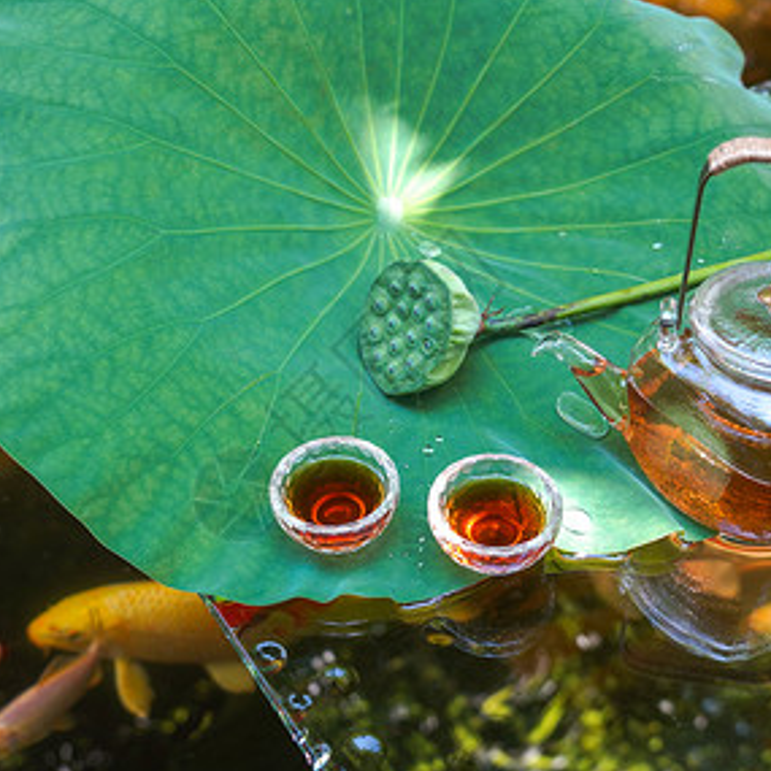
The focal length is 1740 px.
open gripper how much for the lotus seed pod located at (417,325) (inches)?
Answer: 2.6
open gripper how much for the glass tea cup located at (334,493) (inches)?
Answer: 2.5
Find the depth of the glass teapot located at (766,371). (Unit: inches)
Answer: 29.4
